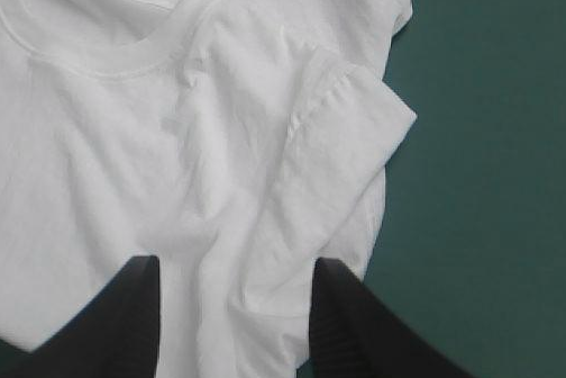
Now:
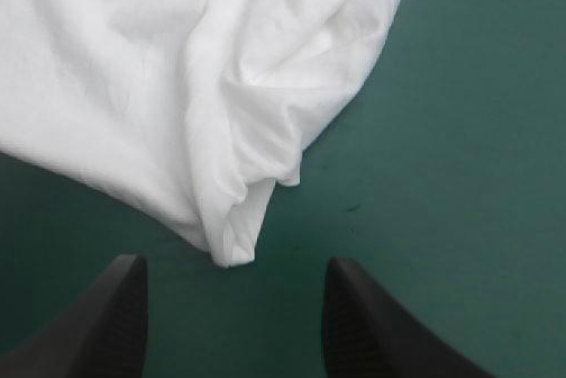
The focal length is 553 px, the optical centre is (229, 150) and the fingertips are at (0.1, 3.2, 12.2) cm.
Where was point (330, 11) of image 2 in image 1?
[319, 246]
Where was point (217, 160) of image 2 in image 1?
out of view
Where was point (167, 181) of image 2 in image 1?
out of view
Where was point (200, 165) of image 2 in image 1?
out of view
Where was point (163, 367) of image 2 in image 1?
out of view
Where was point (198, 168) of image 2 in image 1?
out of view
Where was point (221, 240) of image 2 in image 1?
out of view
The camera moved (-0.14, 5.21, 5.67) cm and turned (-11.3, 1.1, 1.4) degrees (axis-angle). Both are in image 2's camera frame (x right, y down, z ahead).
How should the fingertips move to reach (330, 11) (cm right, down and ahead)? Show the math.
Same point in image 1: (319, 246)
Lens distortion: small
With the camera's turn undone = (319, 246) rotated by (11.3, -1.1, -1.4) degrees = (308, 134)
Disparity in y = 134 - 11 = 123 px
Pixels from centre = 134 - 150 = -16 px
Depth = (focal length × move down - pixels from centre × move ahead) / disparity = (553 × 5.21 - (-16) × 5.67) / 123 = (2881.13 - (-90.72)) / 123 = 2971.85 / 123 = 24.2 cm
Right of the camera = (x - centre x) × depth / focal length = (330 - 229) × 24.2 / 553 = 4.4 cm
Down from the camera = (y - centre y) × depth / focal length = (11 - 150) × 24.2 / 553 = -6.1 cm
Offset = (right, down, depth) - fingertips = (4.4, -6.1, 24.2) - (0.1, 3.2, 12.2) = (4.3, -9.3, 12.0) cm
Between the fingers? no
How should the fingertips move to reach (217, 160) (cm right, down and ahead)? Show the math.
Same point in image 1: out of view, so can't triangulate
Estimated depth ≈ 23.1 cm
Right of the camera = (x - centre x) × depth / focal length = (217 - 229) × 23.1 / 553 = -0.5 cm
Down from the camera = (y - centre y) × depth / focal length = (160 - 150) × 23.1 / 553 = 0.4 cm
Offset = (right, down, depth) - fingertips = (-0.5, 0.4, 23.1) - (0.1, 3.2, 12.2) = (-0.6, -2.8, 10.9) cm
Between the fingers? no
